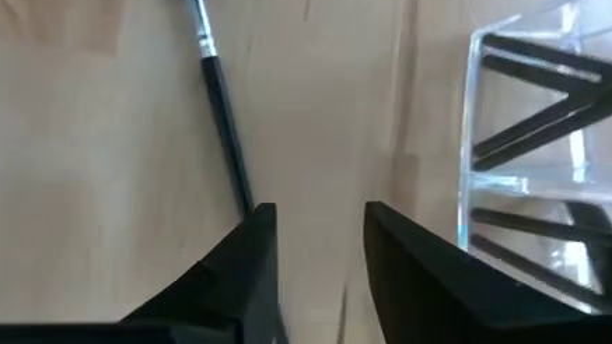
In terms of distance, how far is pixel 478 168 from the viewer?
176 millimetres

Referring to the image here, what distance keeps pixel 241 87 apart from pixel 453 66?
8.2 centimetres

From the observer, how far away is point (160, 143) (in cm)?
14.2

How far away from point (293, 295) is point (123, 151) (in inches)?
2.92

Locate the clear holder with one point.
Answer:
[581,140]

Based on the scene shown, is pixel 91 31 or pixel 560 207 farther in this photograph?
pixel 560 207

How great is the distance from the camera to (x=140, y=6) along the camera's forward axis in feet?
0.455

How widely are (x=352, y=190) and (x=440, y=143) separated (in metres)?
0.040

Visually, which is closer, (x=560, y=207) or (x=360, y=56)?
(x=360, y=56)

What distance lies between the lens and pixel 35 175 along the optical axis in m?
0.132

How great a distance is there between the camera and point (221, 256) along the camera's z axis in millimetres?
76

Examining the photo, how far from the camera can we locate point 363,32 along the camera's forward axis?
16.2 centimetres

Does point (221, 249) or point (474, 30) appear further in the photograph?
point (474, 30)

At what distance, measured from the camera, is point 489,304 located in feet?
0.209

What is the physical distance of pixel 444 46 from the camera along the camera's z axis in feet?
0.564

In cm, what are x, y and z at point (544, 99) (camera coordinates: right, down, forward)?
(9.6, -2.9, 18.7)

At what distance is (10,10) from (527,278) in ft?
0.673

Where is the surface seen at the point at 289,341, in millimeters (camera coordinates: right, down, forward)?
(-6, 58, 159)
